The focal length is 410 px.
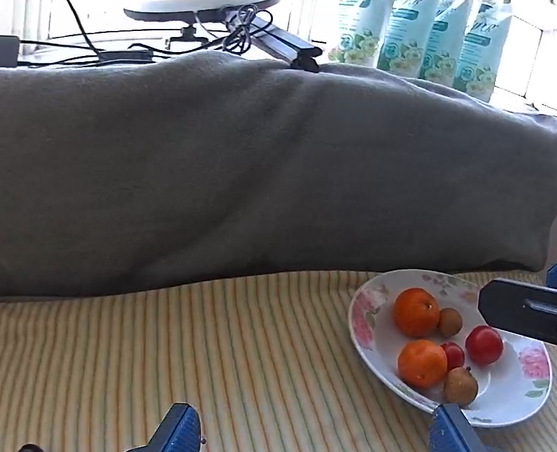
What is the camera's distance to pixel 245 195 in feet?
1.058

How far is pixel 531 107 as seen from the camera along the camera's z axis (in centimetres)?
122.5

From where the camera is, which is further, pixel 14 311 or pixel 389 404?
pixel 14 311

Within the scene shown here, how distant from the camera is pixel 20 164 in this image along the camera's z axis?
248mm

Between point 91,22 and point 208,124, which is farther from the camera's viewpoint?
point 91,22

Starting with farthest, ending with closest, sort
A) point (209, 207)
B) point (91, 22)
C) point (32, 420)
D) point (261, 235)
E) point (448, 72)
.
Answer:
point (91, 22) > point (448, 72) > point (261, 235) > point (209, 207) > point (32, 420)

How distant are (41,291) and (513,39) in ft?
4.794

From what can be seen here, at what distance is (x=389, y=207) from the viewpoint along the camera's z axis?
365 millimetres

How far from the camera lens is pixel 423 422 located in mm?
245

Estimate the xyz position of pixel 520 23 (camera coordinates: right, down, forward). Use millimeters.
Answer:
(784, -743, 1084)

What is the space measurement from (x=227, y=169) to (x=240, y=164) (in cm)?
1.0

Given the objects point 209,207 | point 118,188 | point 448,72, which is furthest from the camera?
point 448,72

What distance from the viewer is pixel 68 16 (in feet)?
2.768

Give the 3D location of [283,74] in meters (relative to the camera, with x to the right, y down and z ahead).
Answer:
(0.002, -0.116, 0.294)

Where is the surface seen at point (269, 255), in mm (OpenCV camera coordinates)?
(-8, 26, 358)

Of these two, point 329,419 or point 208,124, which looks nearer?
point 329,419

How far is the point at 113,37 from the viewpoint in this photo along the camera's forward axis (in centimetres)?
88.2

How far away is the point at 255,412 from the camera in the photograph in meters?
0.243

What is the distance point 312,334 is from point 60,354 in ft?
0.655

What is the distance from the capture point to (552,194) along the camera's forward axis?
1.302 feet

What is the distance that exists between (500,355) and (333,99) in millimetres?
249

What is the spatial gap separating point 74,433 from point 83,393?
0.032 m

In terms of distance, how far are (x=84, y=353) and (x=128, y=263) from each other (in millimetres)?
83
